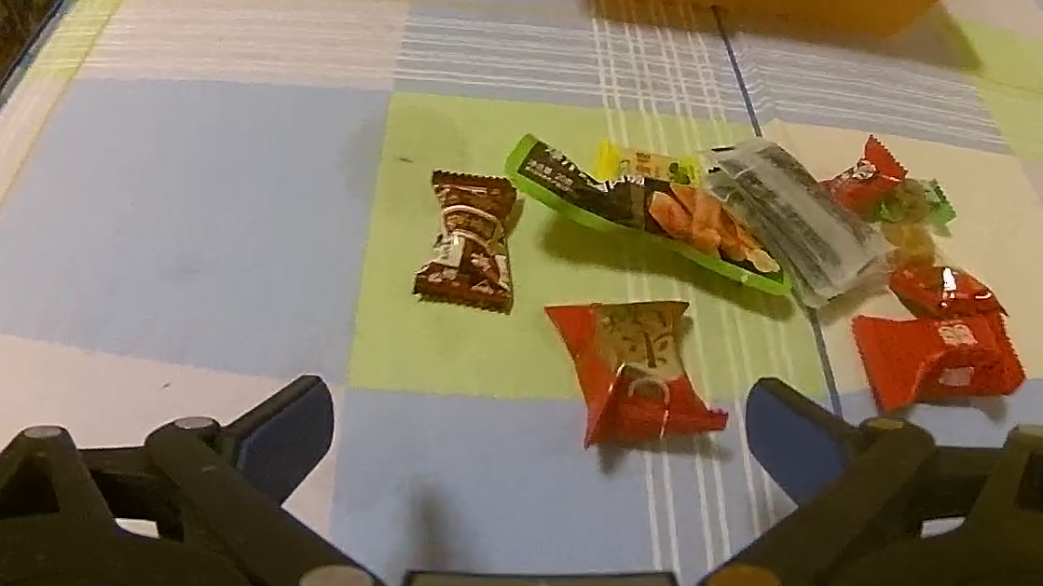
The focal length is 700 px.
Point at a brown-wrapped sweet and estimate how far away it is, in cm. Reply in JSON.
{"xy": [468, 240], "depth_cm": 24.7}
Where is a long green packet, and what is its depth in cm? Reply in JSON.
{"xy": [635, 218], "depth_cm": 24.5}
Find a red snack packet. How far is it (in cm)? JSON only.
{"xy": [639, 372], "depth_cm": 20.2}
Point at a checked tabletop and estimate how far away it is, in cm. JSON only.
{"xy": [205, 184], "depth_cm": 26.6}
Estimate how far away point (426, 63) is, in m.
0.329
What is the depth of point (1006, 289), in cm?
27.9
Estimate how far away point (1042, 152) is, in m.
0.350
